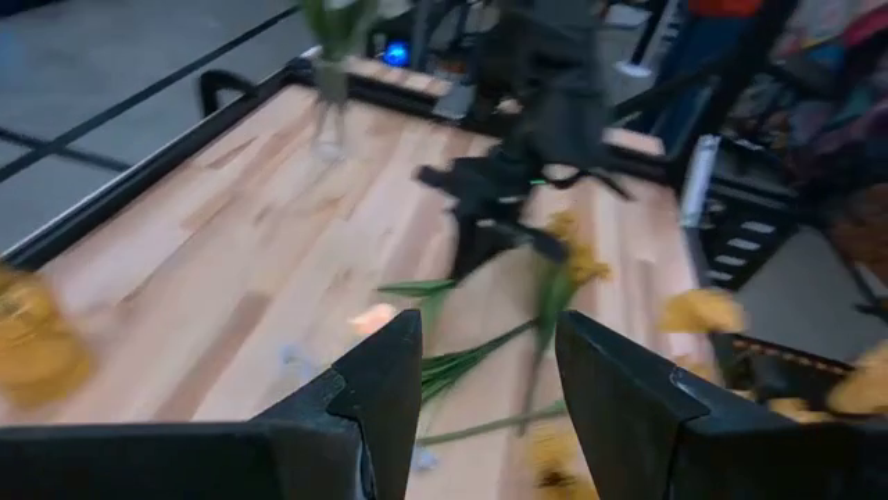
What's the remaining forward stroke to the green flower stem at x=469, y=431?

Approx. 23.3 centimeters.

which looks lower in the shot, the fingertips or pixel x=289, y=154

The fingertips.

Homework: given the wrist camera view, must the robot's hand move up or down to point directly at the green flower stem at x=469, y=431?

Down.

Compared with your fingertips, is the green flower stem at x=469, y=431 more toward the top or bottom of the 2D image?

Bottom.

